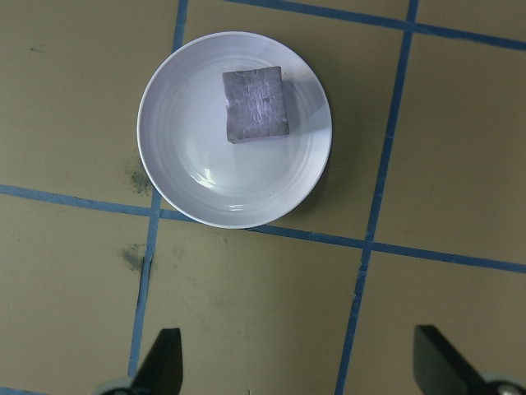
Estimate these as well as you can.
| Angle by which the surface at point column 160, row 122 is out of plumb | 56 deg |
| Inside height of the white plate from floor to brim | 0.023 m |
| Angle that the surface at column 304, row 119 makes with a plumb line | 71 deg |
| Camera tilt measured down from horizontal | 84 deg |
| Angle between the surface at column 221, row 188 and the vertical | 82 deg |
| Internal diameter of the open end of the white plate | 0.189 m |
